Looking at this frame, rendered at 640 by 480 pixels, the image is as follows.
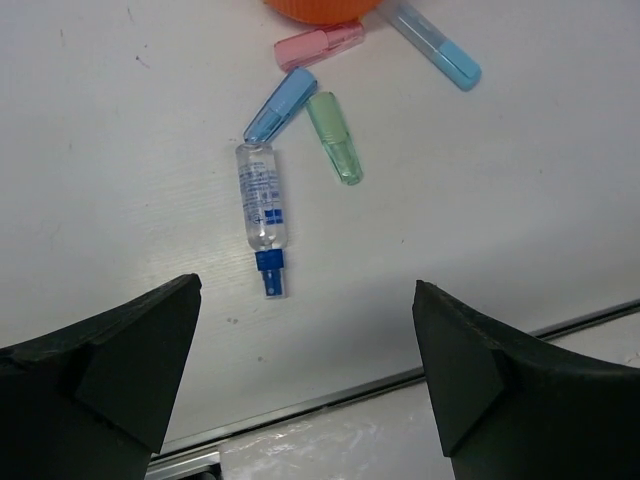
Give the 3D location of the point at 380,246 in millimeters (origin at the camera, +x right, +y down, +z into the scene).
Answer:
(54, 2, 348)

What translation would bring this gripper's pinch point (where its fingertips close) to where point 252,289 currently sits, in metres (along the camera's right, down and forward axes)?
(-0.052, 0.023, 0.191)

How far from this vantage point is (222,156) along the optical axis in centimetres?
34.9

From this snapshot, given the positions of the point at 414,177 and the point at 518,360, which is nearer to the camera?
the point at 518,360

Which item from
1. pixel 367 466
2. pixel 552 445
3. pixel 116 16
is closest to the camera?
pixel 552 445

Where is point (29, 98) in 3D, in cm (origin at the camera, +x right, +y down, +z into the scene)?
(-25.9, -13.0, 34.7)

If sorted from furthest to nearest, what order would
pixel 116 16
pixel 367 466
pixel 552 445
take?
pixel 116 16 > pixel 367 466 > pixel 552 445

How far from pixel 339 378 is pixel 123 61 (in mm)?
343

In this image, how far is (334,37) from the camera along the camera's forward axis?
1.155ft

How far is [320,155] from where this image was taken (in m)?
0.353

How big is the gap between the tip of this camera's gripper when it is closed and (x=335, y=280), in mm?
196

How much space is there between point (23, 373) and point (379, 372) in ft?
1.009

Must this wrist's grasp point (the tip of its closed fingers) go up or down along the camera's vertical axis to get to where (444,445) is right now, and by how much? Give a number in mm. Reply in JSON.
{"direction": "down", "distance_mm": 41}

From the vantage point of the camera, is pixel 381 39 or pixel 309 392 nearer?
pixel 309 392

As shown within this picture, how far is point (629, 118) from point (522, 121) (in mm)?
105

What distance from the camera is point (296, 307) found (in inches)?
13.39

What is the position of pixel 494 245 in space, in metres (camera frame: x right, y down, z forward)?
(0.157, 0.002, 0.352)

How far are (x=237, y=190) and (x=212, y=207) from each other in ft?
0.087

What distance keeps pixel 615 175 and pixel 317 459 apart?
1.219 ft

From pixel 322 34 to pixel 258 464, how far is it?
37.5cm

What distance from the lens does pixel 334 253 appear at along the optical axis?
346 mm

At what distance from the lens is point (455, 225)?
352 millimetres

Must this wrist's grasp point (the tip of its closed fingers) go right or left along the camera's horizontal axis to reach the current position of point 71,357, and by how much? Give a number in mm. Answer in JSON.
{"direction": "left", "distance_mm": 41}

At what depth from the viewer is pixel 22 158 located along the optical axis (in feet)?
1.121

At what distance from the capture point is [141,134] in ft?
1.142

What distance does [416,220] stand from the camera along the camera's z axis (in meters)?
0.351

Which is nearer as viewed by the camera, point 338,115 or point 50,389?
point 50,389
